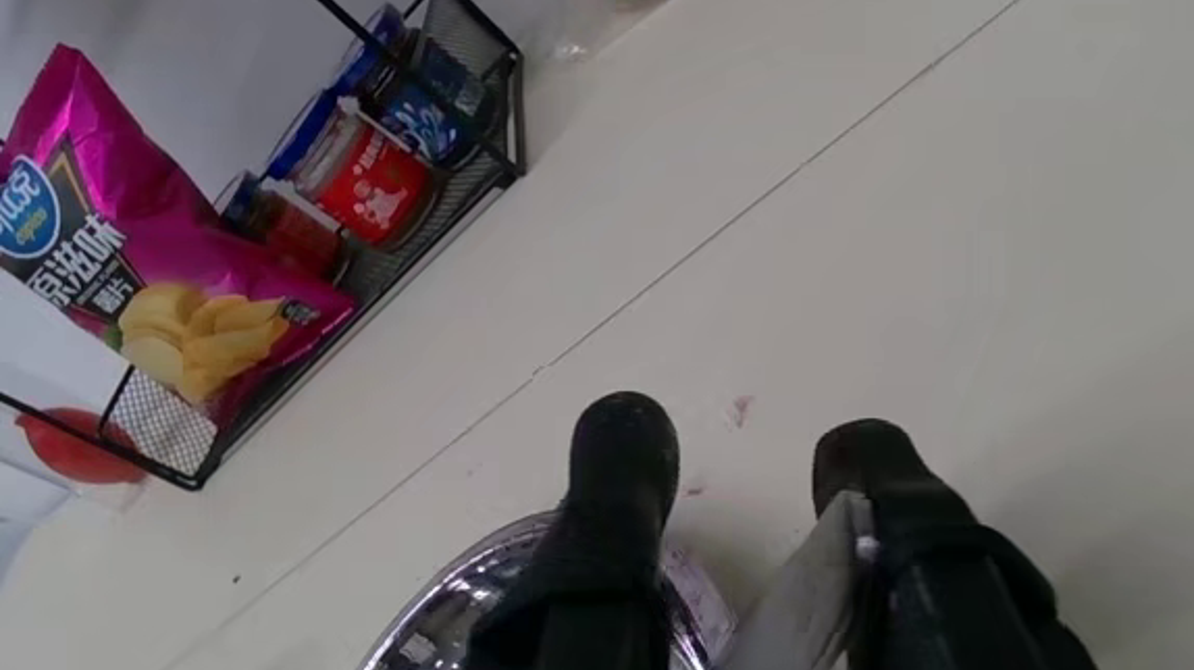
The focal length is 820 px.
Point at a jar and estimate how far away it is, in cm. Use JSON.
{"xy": [340, 161], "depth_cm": 44.5}
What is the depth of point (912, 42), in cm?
23.7
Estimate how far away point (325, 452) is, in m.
0.387
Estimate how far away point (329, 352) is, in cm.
46.4
